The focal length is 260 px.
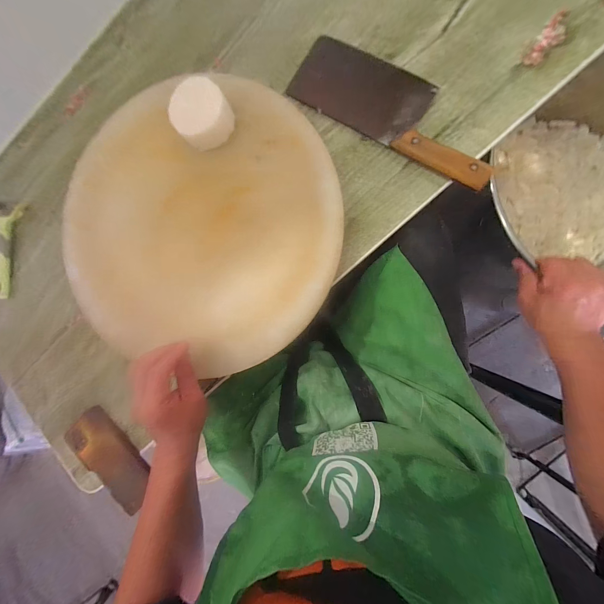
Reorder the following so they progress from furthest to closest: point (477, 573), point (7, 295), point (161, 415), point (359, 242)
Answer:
point (7, 295) → point (359, 242) → point (161, 415) → point (477, 573)

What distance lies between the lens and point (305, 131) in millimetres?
328

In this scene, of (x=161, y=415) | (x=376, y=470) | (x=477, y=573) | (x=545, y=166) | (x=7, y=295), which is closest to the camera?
(x=477, y=573)

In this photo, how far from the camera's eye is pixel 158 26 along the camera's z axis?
388mm

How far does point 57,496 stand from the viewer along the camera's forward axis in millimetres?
1256

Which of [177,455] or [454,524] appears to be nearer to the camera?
[454,524]

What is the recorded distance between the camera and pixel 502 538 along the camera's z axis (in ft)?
0.54

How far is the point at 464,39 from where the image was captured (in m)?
0.32

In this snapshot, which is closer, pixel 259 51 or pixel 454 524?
pixel 454 524

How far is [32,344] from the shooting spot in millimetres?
438

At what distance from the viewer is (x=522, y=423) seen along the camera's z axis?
73.8 centimetres

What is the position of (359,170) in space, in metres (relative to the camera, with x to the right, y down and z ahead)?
(0.076, -0.175, 0.342)

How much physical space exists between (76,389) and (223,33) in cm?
59.0

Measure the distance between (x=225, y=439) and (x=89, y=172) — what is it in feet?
1.52

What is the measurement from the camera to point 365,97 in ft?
1.11

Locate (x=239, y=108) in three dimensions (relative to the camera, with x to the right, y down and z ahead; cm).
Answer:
(-8.1, -25.3, 33.8)

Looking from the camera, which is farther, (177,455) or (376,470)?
(177,455)

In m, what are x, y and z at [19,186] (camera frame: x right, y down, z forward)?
(-0.471, -0.194, 0.431)

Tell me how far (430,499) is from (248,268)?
30.2 cm

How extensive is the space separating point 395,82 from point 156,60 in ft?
1.15

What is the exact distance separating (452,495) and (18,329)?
2.186ft

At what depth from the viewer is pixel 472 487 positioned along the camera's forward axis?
0.644 ft

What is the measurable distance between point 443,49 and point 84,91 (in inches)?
20.85
